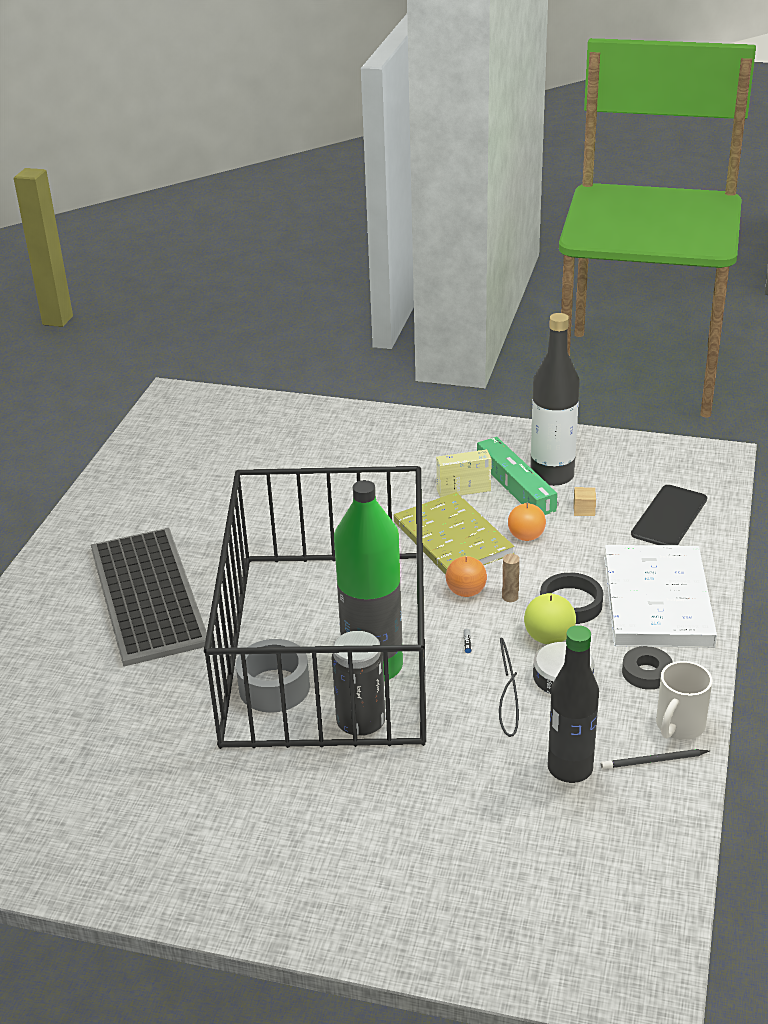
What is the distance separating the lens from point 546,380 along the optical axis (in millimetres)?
2257

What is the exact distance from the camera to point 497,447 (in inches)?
94.28

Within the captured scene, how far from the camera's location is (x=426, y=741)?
1.87 metres

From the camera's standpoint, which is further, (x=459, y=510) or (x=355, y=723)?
(x=459, y=510)

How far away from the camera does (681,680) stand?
1891 mm

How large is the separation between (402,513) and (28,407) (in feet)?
6.08

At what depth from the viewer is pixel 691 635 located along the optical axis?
2007mm

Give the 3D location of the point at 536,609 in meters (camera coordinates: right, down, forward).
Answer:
(0.220, 0.141, 2.001)

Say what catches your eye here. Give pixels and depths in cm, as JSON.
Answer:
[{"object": "phone", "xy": [669, 516], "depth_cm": 226.6}, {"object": "book", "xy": [454, 532], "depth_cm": 223.8}]

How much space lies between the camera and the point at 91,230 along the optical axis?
476.0 centimetres

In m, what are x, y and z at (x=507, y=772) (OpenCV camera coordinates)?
(0.163, 0.343, 1.830)

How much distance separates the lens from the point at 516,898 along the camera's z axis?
5.457 feet

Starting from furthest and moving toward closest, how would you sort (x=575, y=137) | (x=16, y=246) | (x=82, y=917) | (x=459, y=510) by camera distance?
1. (x=575, y=137)
2. (x=16, y=246)
3. (x=459, y=510)
4. (x=82, y=917)

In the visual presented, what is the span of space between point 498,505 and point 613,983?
0.93 meters

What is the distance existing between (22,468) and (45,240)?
816mm

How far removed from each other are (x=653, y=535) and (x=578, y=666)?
57.0 centimetres

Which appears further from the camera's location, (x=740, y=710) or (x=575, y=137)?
(x=575, y=137)

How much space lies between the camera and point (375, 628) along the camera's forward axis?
75.53 inches
